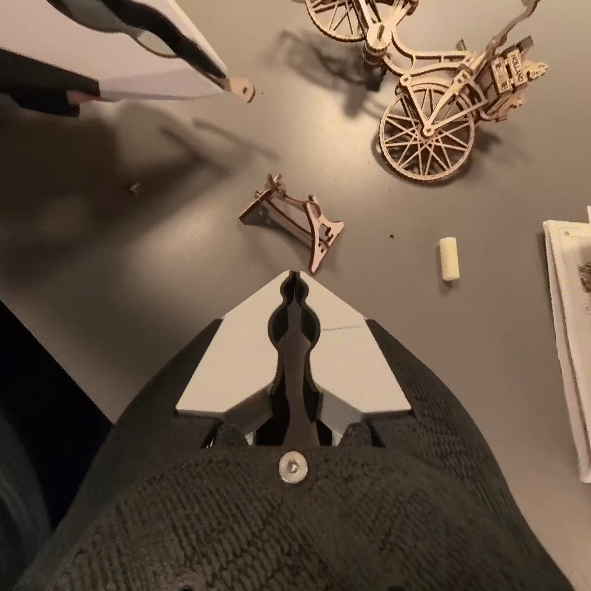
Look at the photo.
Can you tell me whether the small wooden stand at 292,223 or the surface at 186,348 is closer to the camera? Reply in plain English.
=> Measured from the camera, the closer of the small wooden stand at 292,223 and the surface at 186,348 is the surface at 186,348.
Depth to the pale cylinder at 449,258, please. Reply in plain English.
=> The camera sees the pale cylinder at 449,258 at a depth of 16.0 cm.
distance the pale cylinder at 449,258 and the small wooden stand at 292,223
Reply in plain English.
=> The real-world distance between the pale cylinder at 449,258 and the small wooden stand at 292,223 is approximately 10.3 cm.
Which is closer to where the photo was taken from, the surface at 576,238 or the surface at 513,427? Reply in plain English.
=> Of the surface at 576,238 and the surface at 513,427, the camera is closer to the surface at 513,427.
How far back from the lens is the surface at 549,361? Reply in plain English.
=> From where the picture was taken, the surface at 549,361 is about 15.9 cm away.
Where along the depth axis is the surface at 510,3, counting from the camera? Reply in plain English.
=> The picture puts the surface at 510,3 at a depth of 22.9 cm.
